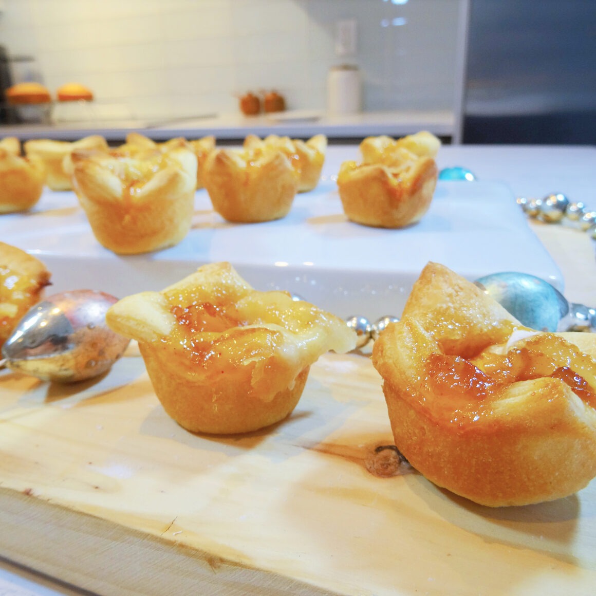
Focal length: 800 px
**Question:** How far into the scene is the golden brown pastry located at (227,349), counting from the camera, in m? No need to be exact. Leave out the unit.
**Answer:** 0.21

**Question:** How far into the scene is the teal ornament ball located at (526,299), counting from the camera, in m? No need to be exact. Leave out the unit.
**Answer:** 0.24

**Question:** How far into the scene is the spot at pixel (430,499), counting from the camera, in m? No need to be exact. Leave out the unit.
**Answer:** 0.21

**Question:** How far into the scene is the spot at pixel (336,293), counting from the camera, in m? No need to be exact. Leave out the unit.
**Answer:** 0.26

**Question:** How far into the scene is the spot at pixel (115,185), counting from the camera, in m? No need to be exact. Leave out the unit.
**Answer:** 0.27

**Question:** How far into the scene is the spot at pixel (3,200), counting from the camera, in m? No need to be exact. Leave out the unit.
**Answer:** 0.31

